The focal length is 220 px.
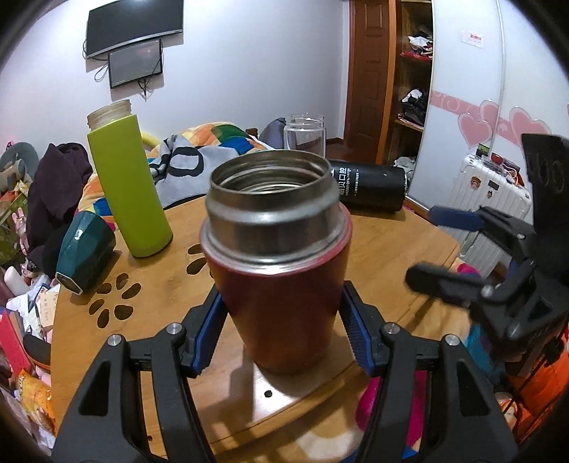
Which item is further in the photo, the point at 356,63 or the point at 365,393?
the point at 356,63

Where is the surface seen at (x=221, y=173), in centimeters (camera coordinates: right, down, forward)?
(-2.4, -2.1, 7.9)

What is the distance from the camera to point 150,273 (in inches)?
8.12

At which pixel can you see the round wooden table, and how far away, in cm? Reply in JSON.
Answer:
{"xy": [391, 249], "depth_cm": 22.5}

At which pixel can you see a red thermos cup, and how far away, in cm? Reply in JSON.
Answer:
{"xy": [281, 285], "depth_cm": 6.5}

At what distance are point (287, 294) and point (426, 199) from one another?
155.0cm

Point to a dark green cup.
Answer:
(85, 249)

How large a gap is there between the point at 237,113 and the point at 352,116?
1.33 meters

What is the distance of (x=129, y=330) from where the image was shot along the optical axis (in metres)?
0.15

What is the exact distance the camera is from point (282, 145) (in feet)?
5.71

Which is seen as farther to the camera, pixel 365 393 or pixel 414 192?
pixel 414 192

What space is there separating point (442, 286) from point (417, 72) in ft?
5.96

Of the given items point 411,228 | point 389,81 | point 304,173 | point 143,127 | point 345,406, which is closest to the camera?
point 304,173

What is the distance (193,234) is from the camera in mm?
262

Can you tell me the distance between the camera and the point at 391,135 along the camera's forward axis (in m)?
1.34

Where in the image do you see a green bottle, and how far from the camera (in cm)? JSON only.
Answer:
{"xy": [130, 185], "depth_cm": 18.2}

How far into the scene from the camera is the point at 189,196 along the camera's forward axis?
425mm

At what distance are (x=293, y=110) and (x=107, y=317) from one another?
219.8cm

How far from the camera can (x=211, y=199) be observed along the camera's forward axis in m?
0.07

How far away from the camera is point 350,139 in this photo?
2354mm

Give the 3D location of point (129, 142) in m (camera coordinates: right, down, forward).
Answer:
(-0.154, -0.087, 0.165)

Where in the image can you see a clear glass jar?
(305, 135)
